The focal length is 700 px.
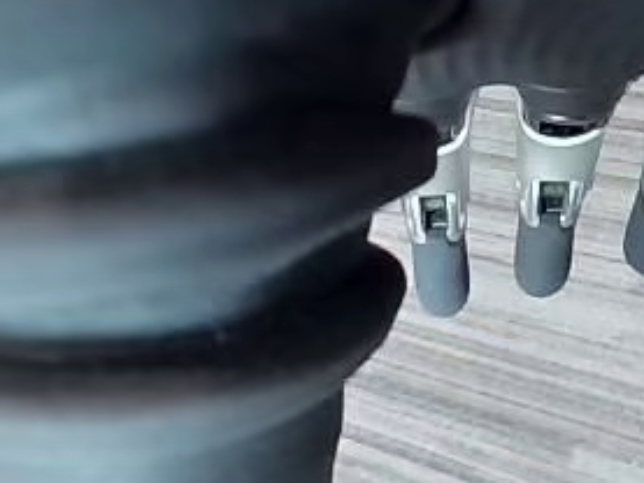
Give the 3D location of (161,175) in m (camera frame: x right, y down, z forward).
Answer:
(-0.010, -0.004, 0.051)

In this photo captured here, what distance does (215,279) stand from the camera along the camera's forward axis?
2.13 inches

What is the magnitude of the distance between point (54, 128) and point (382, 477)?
25.10 inches

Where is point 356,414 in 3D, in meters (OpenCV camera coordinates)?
(0.034, 0.169, 0.675)

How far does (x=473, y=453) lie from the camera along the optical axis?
605mm

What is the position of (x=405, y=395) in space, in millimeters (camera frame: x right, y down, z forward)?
(79, 147, 655)

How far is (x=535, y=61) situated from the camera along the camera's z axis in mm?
85

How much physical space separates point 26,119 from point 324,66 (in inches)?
0.78

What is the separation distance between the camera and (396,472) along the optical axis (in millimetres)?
636

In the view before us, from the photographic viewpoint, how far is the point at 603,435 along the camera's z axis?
21.76 inches

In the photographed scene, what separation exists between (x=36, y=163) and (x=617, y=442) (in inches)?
23.10

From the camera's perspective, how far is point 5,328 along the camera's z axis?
0.06m

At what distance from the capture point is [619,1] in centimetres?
7.5

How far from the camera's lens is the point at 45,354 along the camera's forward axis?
0.06 meters

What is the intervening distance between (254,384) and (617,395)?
0.57 m

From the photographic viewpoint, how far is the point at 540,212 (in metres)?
0.17
